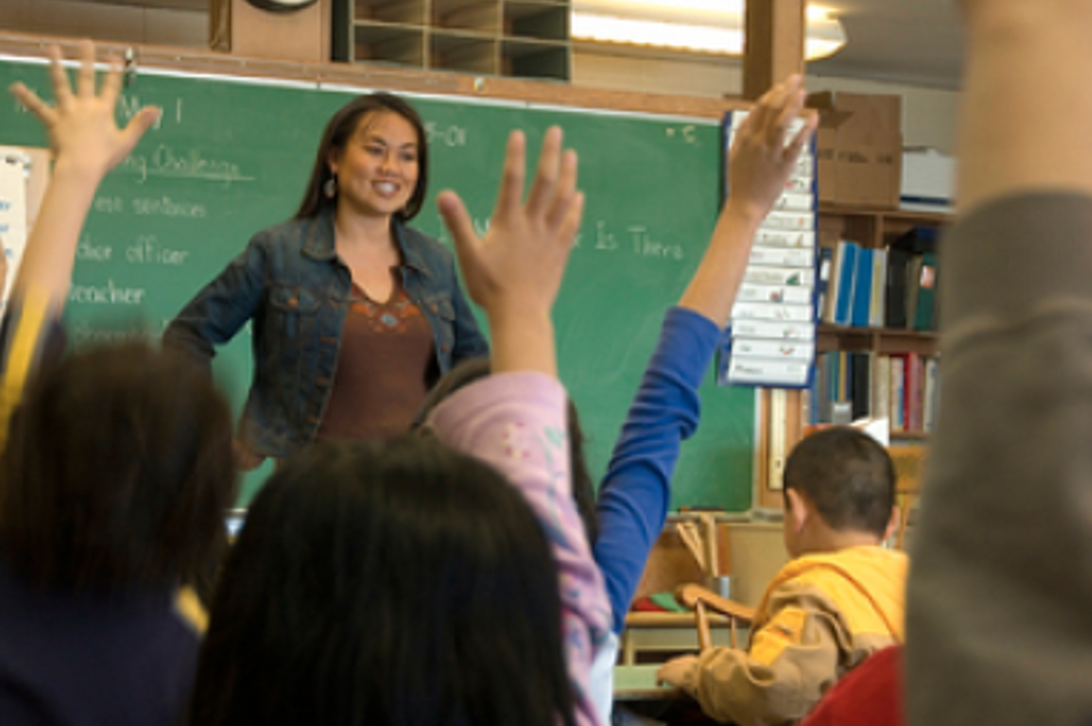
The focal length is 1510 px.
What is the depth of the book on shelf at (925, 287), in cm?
686.7
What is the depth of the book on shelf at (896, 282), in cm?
680.5
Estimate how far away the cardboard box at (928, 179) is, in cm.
703.9
